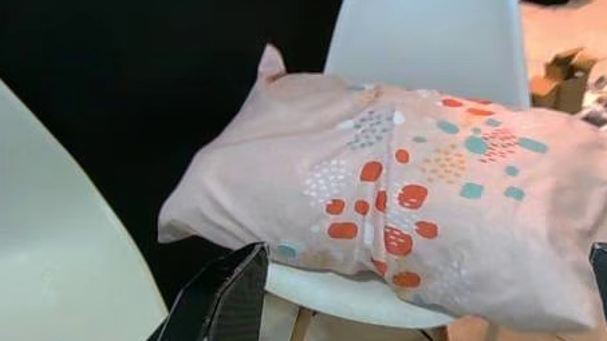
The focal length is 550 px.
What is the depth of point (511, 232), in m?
0.612
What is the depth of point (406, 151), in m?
0.675
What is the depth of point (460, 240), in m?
0.620
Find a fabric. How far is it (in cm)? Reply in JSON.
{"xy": [475, 202], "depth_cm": 63.7}
